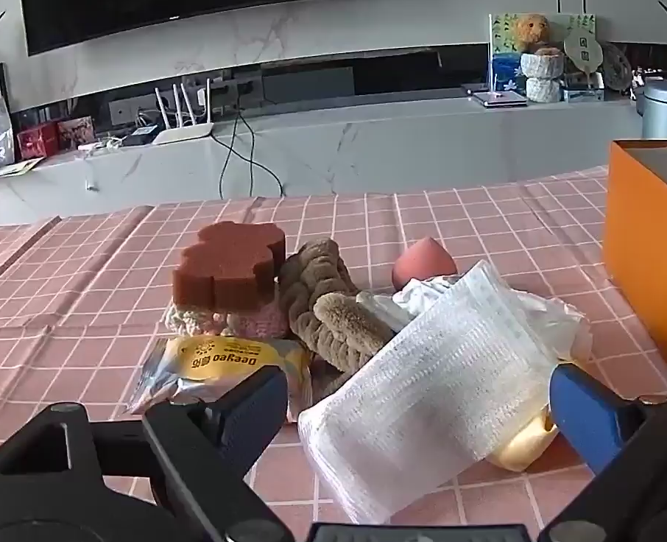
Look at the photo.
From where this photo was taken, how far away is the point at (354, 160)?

163.2 cm

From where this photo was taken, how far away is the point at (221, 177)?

167.7 cm

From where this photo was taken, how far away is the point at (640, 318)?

37.8 cm

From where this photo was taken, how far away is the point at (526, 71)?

159.2 cm

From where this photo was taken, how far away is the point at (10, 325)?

50.7 cm

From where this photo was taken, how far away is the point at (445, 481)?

28.3 cm

